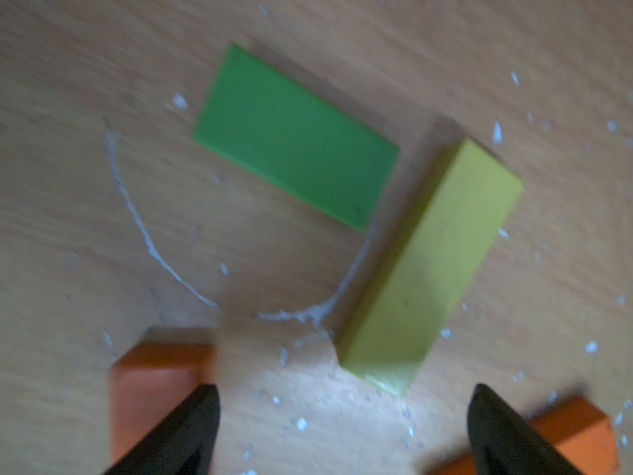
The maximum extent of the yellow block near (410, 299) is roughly 8.9 centimetres.
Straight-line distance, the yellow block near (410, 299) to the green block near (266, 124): 7.5 centimetres.
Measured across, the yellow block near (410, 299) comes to 3.1 centimetres.
